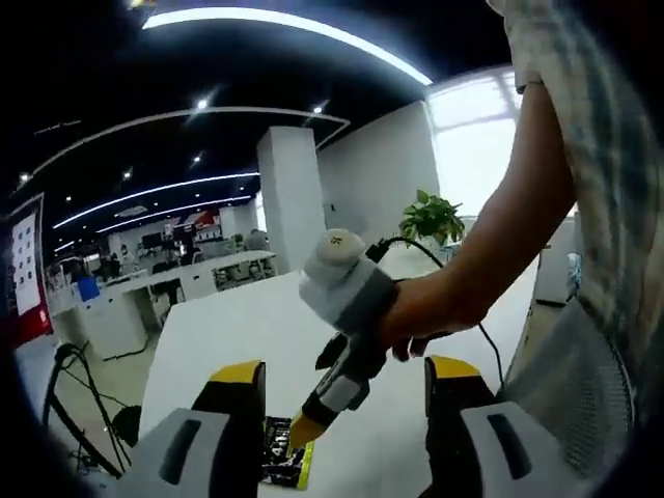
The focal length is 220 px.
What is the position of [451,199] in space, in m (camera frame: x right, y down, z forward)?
(1.297, -0.731, 2.288)

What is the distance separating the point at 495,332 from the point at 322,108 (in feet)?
11.061

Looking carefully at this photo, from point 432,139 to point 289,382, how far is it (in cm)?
280.2

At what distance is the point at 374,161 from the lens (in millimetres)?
2941

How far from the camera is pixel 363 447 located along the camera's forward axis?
0.184 m

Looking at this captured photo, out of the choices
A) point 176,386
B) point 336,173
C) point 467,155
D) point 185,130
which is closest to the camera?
point 176,386

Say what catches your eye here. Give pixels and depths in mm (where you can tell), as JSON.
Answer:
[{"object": "packet", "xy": [280, 467]}, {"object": "potted plant", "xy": [431, 216], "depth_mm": 1036}, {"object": "white pillar", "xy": [291, 197], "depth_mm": 2869}]

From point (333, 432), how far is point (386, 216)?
2975 millimetres

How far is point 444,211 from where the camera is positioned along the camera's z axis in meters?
1.033

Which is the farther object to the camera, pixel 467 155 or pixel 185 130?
pixel 185 130

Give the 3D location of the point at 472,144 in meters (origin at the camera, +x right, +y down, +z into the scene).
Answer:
(1.484, -1.328, 1.906)

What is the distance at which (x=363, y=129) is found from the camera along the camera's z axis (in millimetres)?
2936

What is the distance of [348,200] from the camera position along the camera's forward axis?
3.496 meters

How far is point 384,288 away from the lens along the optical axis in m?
0.174

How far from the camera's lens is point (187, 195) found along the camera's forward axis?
452.7 centimetres

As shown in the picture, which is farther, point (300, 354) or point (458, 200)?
point (458, 200)

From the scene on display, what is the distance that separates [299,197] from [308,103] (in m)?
1.419

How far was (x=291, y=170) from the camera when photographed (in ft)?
9.231
